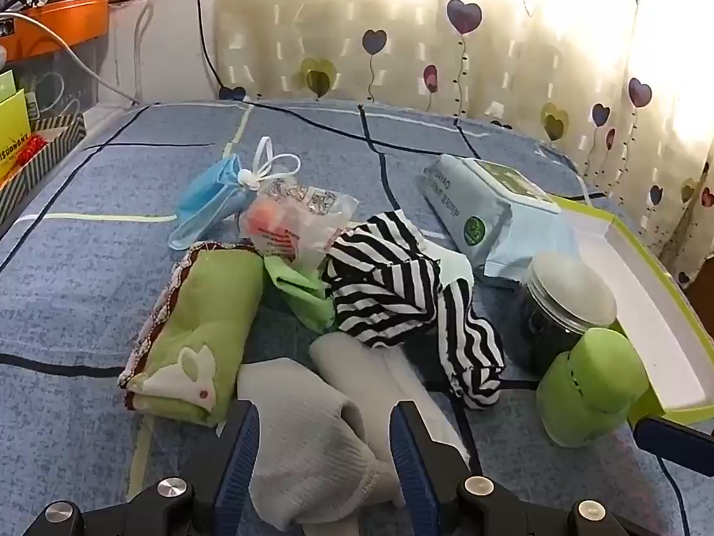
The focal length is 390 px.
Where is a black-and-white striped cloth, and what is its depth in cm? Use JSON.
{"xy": [388, 292], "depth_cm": 20.6}
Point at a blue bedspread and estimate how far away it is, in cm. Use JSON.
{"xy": [25, 424], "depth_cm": 16.4}
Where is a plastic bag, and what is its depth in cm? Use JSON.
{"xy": [293, 223], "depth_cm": 21.8}
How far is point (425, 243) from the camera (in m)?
0.232
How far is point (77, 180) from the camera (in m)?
0.332
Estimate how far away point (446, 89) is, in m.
0.588
